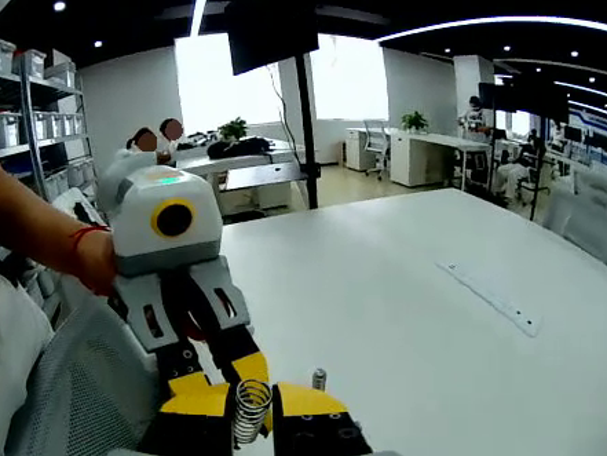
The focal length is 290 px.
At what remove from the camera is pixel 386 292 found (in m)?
0.529

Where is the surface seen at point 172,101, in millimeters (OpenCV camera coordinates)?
(-1978, -2058, 3945)

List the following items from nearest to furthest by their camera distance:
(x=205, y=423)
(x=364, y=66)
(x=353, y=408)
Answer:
(x=205, y=423), (x=353, y=408), (x=364, y=66)

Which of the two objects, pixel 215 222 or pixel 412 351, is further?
pixel 412 351

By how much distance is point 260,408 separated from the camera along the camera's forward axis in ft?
0.327

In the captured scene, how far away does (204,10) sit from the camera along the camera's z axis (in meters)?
3.137

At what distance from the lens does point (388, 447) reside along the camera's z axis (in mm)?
248

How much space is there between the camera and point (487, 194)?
141.38 inches

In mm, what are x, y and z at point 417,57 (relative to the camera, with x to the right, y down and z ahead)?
(2594, -3655, 5133)

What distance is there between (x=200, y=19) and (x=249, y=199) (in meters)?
2.689

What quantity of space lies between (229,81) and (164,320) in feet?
15.597

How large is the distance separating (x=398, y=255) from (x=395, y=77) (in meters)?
5.718

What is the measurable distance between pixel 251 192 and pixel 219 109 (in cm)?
187.2

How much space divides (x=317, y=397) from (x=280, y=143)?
118.24 inches

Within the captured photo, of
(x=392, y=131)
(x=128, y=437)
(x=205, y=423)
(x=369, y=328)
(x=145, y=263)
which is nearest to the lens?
(x=205, y=423)

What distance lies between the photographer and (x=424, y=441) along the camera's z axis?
24.8 cm

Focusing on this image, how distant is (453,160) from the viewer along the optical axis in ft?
13.071

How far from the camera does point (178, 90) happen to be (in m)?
3.916

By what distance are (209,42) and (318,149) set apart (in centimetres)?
269.6

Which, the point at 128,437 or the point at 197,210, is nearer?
the point at 197,210

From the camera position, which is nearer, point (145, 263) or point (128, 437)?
point (145, 263)

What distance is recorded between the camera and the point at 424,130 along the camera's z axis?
4202 millimetres

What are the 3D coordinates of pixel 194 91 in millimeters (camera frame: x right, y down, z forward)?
(-1629, -2201, 4004)
